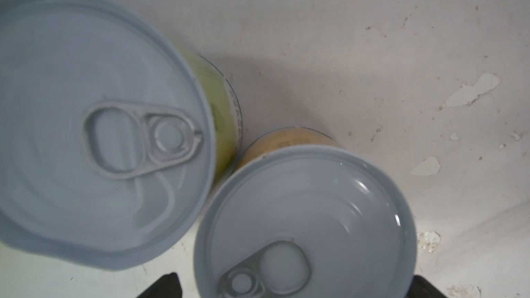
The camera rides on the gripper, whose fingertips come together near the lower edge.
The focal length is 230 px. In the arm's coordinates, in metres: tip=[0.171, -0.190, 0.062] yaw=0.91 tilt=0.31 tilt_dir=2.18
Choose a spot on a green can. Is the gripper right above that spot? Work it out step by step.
Green can: pixel (87, 125)
Where the gripper would land: (294, 288)
Gap right in the image ~ -0.060 m
Gap up in the image ~ 0.064 m
Image right, in the arm's axes = (cos(yaw), sin(yaw)) = (cos(0.91), sin(0.91)) = (0.614, 0.790)
Image up, in the arm's axes = (-sin(yaw), cos(yaw)) = (-0.790, 0.614)
Move = gap right * image right + gap up * image up = -0.060 * (0.614, 0.790) + 0.064 * (-0.790, 0.614) = (-0.087, -0.008) m
New position = tip + move = (0.171, -0.190) + (-0.087, -0.008) = (0.084, -0.198) m
Distance to move = sqrt((-0.087)**2 + (-0.008)**2) = 0.087 m
Lined up (within 0.02 m)? 0.087 >= 0.02, so no
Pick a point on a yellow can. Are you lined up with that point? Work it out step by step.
Yellow can: pixel (108, 208)
Where the gripper would land: (294, 288)
Gap right in the image ~ -0.058 m
Gap up in the image ~ 0.041 m
Image right, in the arm's axes = (cos(yaw), sin(yaw)) = (cos(0.91), sin(0.91)) = (0.614, 0.790)
Image up, in the arm's axes = (-sin(yaw), cos(yaw)) = (-0.790, 0.614)
Move = gap right * image right + gap up * image up = -0.058 * (0.614, 0.790) + 0.041 * (-0.790, 0.614) = (-0.068, -0.021) m
New position = tip + move = (0.171, -0.190) + (-0.068, -0.021) = (0.103, -0.211) m
Distance to move = sqrt((-0.068)**2 + (-0.021)**2) = 0.071 m
Lined up (within 0.02 m)? 0.071 >= 0.02, so no
